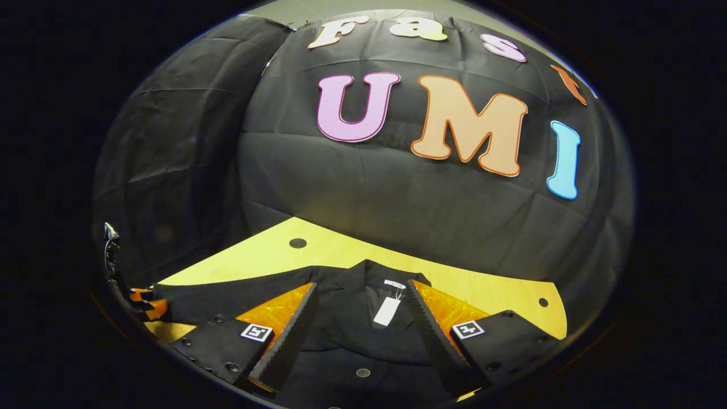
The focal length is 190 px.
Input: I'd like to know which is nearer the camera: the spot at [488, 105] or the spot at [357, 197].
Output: The spot at [488, 105] is closest.
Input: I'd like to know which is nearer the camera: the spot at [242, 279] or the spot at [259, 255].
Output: The spot at [242, 279] is closest.
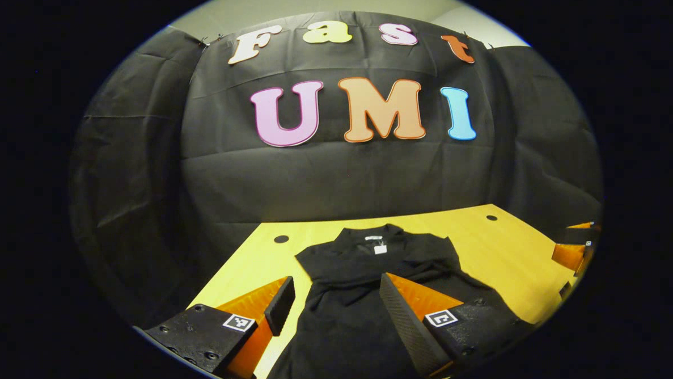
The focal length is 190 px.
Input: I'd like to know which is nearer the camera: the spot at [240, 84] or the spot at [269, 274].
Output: The spot at [269, 274] is closest.
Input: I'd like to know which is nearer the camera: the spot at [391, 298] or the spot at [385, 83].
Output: The spot at [391, 298] is closest.
